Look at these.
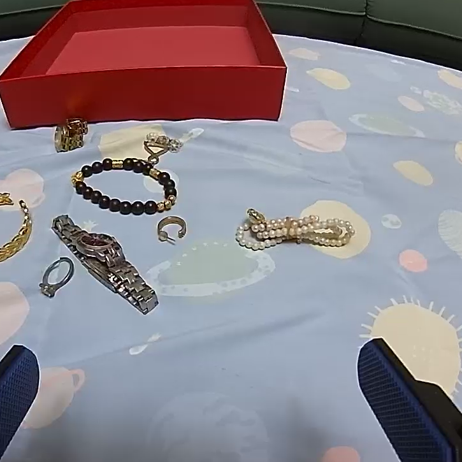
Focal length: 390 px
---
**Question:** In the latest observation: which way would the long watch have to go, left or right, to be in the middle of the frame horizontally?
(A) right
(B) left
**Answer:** A

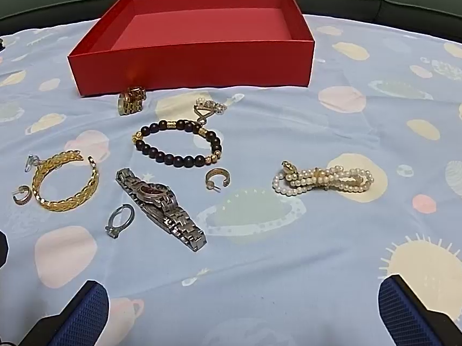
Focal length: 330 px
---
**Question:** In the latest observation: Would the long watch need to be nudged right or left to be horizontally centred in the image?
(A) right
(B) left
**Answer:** A

